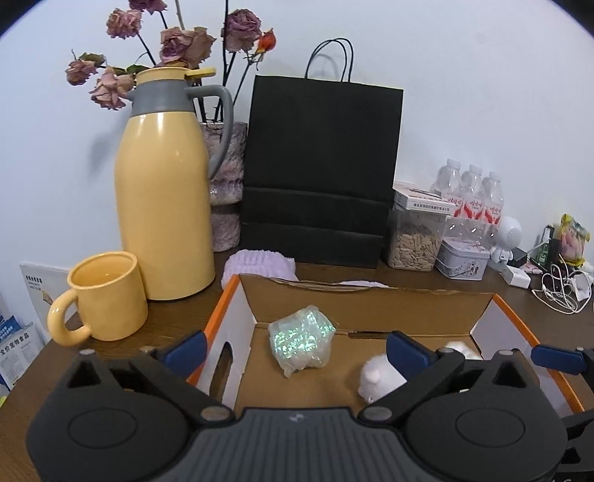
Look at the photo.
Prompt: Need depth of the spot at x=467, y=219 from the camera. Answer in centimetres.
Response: Roughly 51.3 centimetres from the viewpoint.

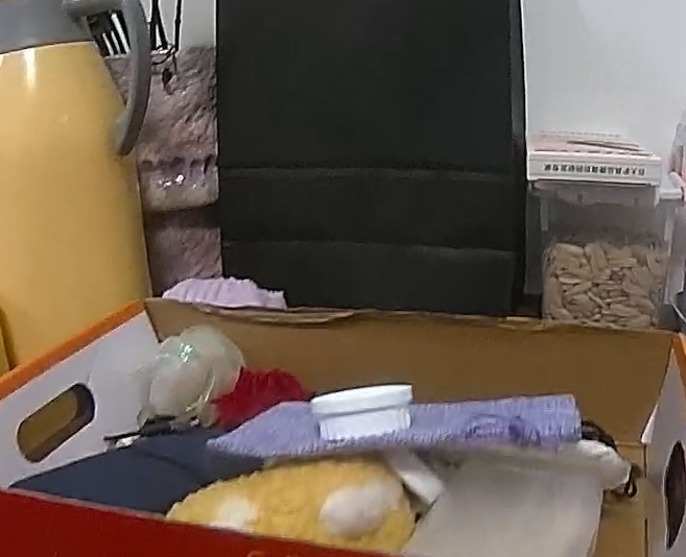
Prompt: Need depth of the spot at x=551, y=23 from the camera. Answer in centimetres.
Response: Roughly 65.8 centimetres from the viewpoint.

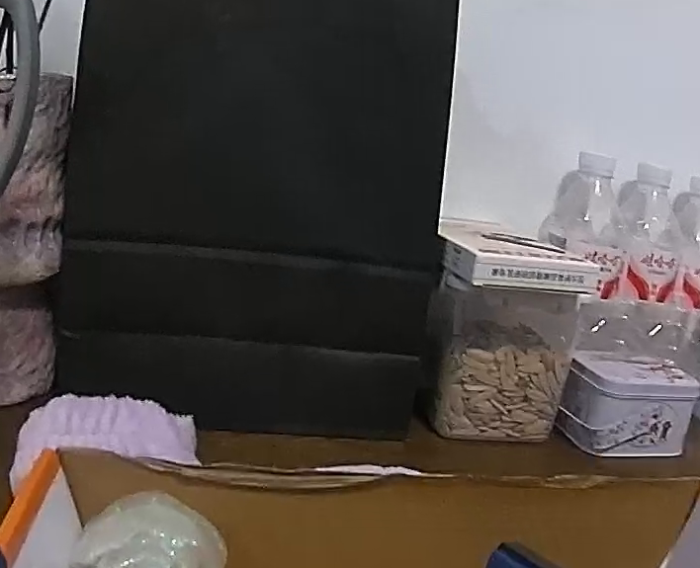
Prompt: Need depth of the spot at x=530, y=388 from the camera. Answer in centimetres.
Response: Roughly 53.3 centimetres from the viewpoint.

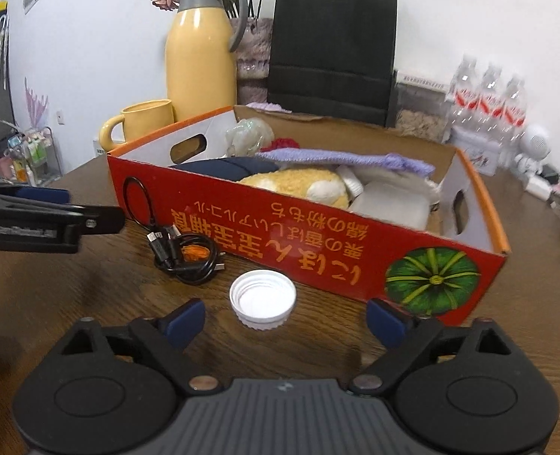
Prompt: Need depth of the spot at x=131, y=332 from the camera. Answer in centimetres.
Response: Roughly 7.6 centimetres from the viewpoint.

